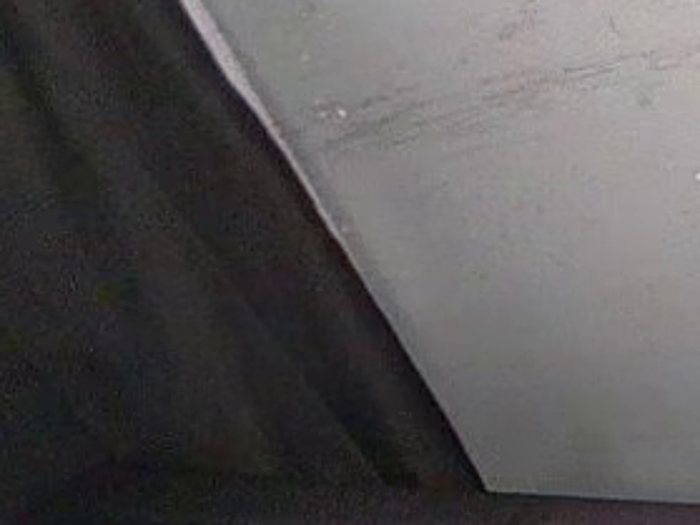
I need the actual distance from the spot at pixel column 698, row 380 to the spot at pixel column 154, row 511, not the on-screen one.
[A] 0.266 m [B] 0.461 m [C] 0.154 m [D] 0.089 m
B
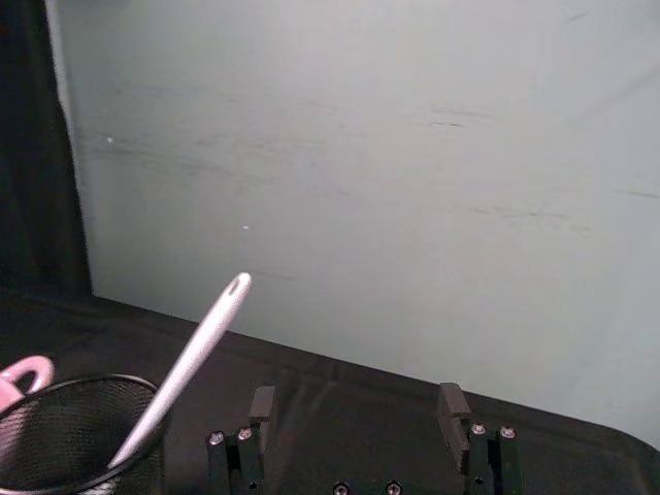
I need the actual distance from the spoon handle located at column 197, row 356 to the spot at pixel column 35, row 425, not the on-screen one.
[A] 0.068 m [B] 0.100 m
B
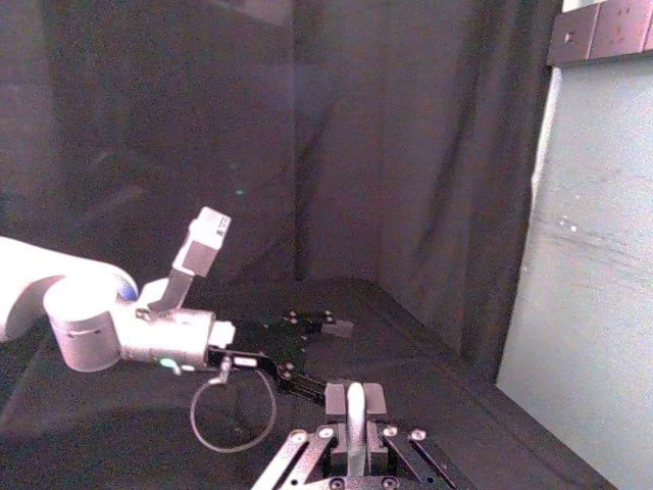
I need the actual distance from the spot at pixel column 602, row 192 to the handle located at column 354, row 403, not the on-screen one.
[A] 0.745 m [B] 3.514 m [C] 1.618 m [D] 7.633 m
A
